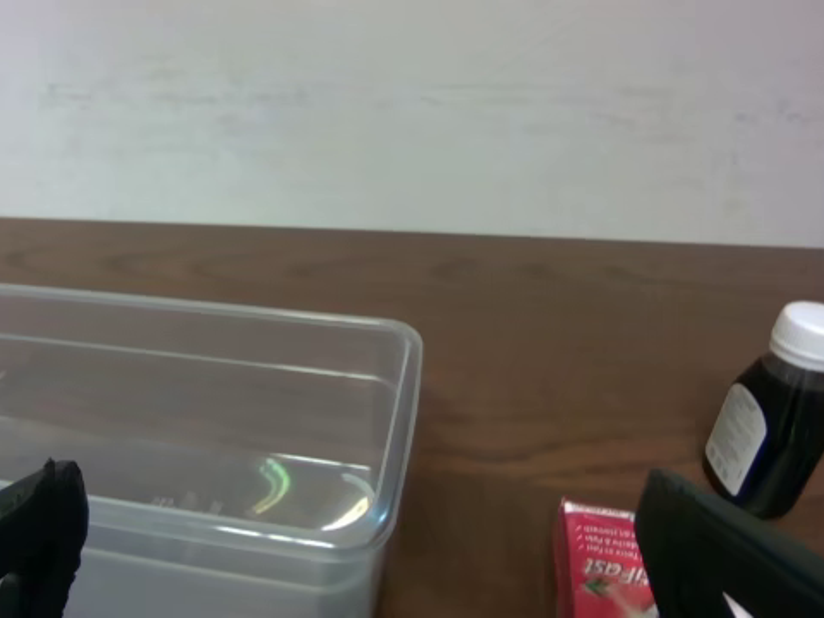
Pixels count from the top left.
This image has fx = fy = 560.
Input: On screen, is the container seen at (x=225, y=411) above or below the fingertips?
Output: In the picture, the container seen at (x=225, y=411) is above the fingertips.
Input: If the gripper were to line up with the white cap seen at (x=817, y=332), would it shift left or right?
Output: I'm going with right.
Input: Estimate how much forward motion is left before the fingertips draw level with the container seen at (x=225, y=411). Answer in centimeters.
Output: About 20 cm, forward only.
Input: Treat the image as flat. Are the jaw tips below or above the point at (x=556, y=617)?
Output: In the image, the jaw tips are above the point at (x=556, y=617).
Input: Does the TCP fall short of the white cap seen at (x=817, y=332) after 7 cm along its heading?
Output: Yes
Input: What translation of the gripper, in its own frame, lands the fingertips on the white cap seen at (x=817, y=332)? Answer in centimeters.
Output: In the end effector's own frame, reaching the white cap seen at (x=817, y=332) takes a move of 20 cm right, 4 cm down and 15 cm forward.
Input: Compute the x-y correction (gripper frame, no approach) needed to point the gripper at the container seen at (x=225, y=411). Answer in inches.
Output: To center the container seen at (x=225, y=411) on the tool axis, the gripper moves 3 in left and 5 in down.
